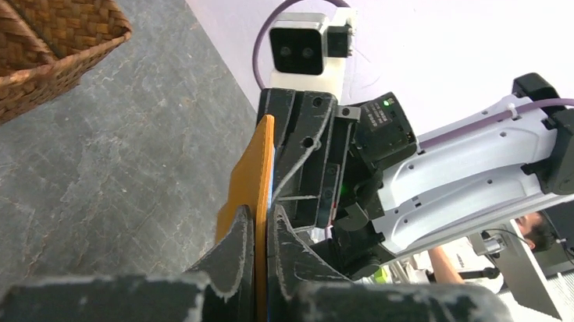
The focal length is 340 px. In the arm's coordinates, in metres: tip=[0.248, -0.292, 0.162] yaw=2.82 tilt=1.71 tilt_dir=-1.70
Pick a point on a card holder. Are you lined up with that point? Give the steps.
Card holder: at (255, 178)
Spot straight below the gripper: (57, 320)
Error right in the picture: about -0.014 m (measured parallel to the ground, though from here the point appears right of the landing spot)
Error up in the picture: about 0.005 m
Picture right, in the arm's axes = (cos(yaw), sin(yaw)) = (cos(2.82), sin(2.82)) = (-0.949, 0.316)
Picture up, in the arm's axes = (-sin(yaw), cos(yaw)) = (-0.316, -0.949)
Move = error right * picture right + error up * picture up = -0.014 * (-0.949, 0.316) + 0.005 * (-0.316, -0.949) = (0.012, -0.009) m
Goal = tip + move = (0.248, -0.292) + (0.012, -0.009) = (0.260, -0.301) m
Distance to move = sqrt(0.012^2 + (-0.009)^2) = 0.015 m
Lined up (within 0.02 m)? 0.015 < 0.02, so yes
